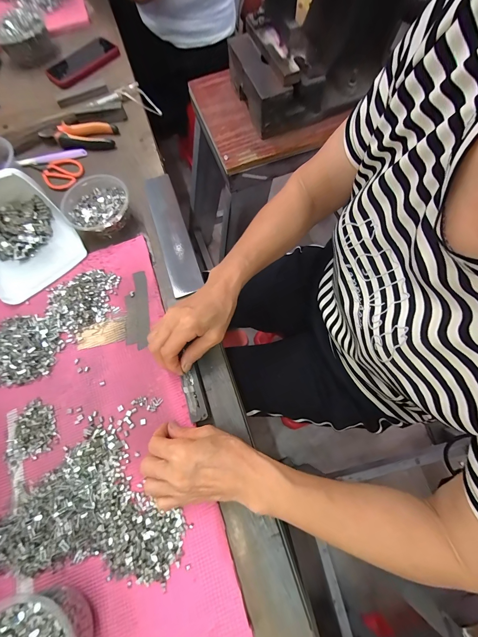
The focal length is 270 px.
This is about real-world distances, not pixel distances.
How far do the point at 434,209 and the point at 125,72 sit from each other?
82.2 centimetres

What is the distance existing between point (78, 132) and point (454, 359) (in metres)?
0.711

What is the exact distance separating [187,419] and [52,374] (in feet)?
0.669

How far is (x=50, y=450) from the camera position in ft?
1.139

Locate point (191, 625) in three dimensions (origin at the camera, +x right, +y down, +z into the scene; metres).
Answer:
(-0.049, 0.319, 0.280)

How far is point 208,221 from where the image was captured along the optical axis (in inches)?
43.38

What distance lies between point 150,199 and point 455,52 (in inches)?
16.58

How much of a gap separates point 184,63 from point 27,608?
1306 millimetres

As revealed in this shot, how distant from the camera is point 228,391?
0.374 m

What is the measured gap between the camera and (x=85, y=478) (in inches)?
12.91

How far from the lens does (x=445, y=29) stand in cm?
19.3

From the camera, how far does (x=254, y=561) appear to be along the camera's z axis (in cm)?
30.5

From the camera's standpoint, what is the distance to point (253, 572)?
30.1cm

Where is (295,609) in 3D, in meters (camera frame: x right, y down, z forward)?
(0.061, 0.315, 0.291)

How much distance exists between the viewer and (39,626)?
247 mm

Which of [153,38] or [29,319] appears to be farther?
[153,38]

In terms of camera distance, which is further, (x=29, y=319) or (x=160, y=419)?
(x=29, y=319)

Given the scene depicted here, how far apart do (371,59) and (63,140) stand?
0.618m

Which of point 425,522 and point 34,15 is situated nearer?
point 425,522

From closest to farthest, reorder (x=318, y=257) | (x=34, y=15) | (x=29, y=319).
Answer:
1. (x=29, y=319)
2. (x=318, y=257)
3. (x=34, y=15)

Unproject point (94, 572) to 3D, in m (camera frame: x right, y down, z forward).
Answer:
(-0.161, 0.284, 0.301)

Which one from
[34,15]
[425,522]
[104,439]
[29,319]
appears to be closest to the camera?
[425,522]

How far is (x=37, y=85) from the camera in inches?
24.57
